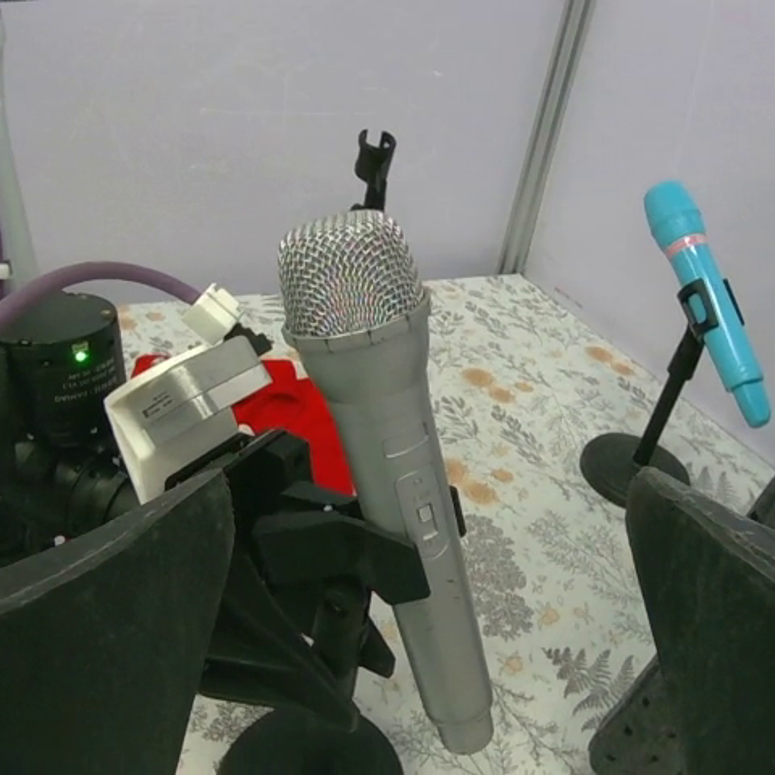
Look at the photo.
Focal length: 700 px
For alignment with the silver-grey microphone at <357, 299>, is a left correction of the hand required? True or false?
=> True.
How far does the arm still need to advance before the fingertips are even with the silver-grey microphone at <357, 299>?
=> The silver-grey microphone at <357, 299> is 7.8 centimetres ahead.
